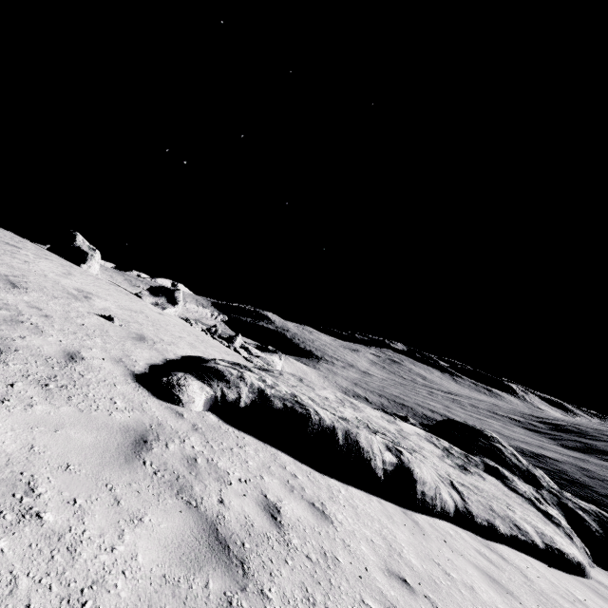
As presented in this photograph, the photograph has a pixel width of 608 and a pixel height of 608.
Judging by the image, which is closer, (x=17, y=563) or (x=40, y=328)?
(x=17, y=563)

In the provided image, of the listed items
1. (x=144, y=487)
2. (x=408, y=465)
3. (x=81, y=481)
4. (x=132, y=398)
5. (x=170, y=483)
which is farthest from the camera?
(x=408, y=465)

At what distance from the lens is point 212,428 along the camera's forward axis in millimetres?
5531

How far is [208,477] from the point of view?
4035 mm

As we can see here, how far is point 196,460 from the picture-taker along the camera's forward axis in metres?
4.27

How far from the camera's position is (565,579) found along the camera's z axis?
8234 millimetres

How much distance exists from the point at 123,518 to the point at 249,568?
130 cm

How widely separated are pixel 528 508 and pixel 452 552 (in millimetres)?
9318

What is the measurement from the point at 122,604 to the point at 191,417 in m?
3.53

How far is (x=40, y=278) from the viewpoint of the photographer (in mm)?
9172

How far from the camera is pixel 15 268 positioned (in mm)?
8758

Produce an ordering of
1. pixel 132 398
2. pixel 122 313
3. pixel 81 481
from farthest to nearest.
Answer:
pixel 122 313
pixel 132 398
pixel 81 481

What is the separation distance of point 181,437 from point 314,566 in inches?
98.5

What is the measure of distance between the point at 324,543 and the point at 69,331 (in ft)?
20.4

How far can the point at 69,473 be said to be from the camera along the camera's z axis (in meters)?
2.87

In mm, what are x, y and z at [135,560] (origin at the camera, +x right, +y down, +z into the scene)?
(-1343, 2040, 2422)

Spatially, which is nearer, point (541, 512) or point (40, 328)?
point (40, 328)

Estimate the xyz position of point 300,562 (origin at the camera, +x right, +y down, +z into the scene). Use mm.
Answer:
(-37, 2914, 3422)

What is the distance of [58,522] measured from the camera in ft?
7.79

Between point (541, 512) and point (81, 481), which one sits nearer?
point (81, 481)

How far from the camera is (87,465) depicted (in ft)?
10.2

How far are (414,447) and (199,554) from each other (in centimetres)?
1207

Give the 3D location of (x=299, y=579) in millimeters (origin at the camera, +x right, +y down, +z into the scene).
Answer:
(-45, 2878, 3170)
